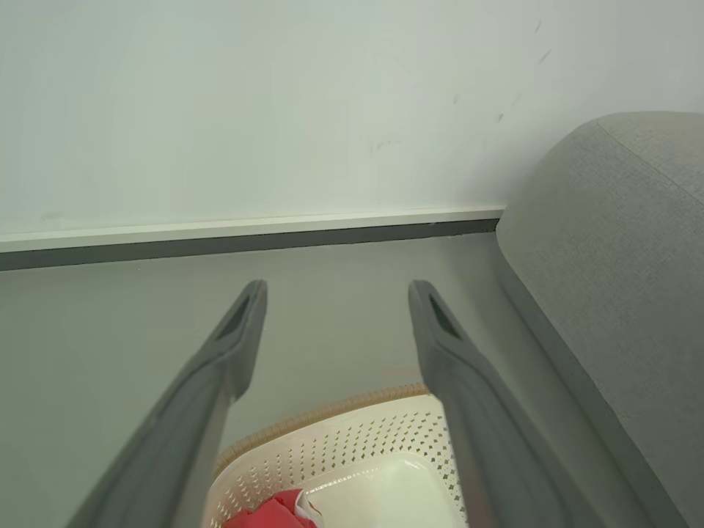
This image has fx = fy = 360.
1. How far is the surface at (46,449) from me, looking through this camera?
0.371 m
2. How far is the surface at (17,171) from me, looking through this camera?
0.427 m
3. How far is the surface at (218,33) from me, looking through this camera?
0.394 m
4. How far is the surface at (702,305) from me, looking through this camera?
0.335 m
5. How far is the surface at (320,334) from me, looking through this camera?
0.545 m
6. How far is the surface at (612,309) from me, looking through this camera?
0.411 m
